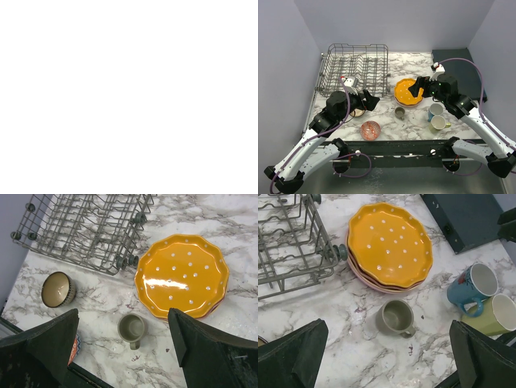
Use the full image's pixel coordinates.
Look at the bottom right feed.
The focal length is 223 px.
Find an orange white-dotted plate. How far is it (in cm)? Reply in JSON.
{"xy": [390, 244], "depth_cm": 47.8}
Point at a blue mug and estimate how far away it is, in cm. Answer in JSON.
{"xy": [472, 289], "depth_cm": 47.4}
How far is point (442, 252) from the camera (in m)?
0.62
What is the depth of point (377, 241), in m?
0.47
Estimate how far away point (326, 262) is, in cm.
44.9
